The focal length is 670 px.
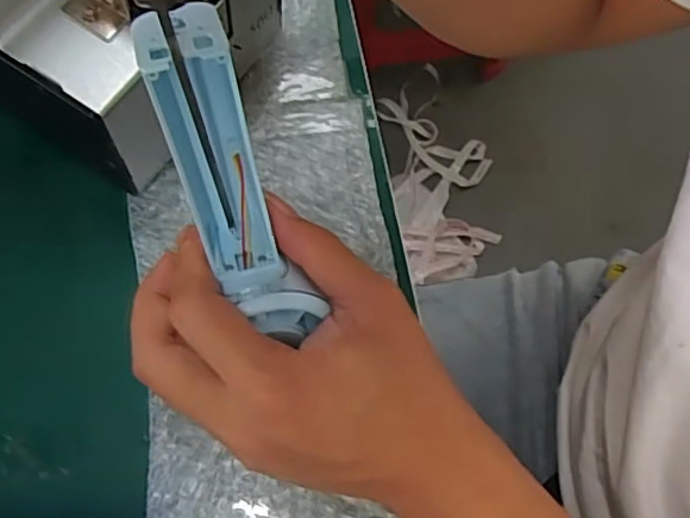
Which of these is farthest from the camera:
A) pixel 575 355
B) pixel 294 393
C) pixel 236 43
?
pixel 575 355

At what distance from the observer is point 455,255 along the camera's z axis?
1.10m

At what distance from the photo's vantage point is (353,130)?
13.82 inches

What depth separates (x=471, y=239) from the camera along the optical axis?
1119mm

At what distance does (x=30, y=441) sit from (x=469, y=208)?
36.65 inches

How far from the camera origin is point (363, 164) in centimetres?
34.4

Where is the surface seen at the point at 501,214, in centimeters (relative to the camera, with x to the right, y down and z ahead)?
(26.7, -7.5, 114.1)

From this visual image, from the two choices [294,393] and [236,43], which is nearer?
[294,393]

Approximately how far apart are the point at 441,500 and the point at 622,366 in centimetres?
14.8

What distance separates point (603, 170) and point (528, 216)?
6.07 inches

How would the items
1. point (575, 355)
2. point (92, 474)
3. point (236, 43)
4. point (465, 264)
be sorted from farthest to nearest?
point (465, 264) → point (575, 355) → point (236, 43) → point (92, 474)

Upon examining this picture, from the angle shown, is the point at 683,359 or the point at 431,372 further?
the point at 683,359

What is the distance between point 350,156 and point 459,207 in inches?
32.12

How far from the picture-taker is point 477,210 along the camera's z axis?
1.14 meters

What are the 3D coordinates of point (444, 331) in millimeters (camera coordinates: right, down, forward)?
(72, 52, 482)

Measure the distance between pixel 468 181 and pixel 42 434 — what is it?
0.94 metres

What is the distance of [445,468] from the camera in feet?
0.81

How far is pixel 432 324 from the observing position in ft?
1.60

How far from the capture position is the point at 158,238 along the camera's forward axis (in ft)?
1.05

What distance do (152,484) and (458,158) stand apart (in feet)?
3.13

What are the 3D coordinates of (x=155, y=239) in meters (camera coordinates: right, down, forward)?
(-0.091, -0.009, 0.320)

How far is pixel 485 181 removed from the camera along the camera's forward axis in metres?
1.15
